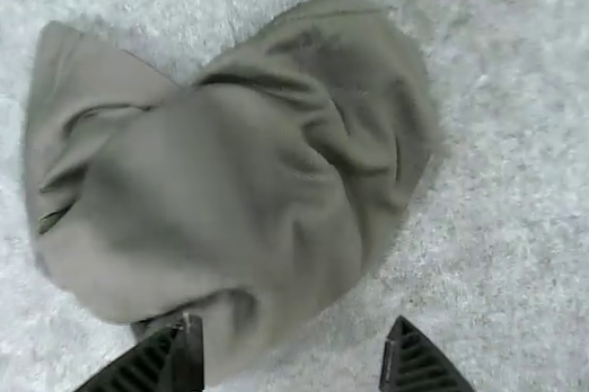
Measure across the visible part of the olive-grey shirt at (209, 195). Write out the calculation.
Real span ≈ 20.0 cm
Opposite edges: (27, 214), (422, 174)
Span in pixels = √((422 - 27)² + (214 - 174)²) = 397 px
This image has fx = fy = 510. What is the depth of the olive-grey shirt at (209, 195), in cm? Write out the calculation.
Depth = focal length × real span / span in pixels = 510 × 20.0 / 397 = 25.7 cm
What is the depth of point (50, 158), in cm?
25.6
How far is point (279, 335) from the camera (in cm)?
25.7
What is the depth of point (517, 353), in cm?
27.4
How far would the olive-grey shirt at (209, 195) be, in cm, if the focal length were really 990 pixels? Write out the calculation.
Depth = focal length × real span / span in pixels = 990 × 20.0 / 397 = 49.9 cm
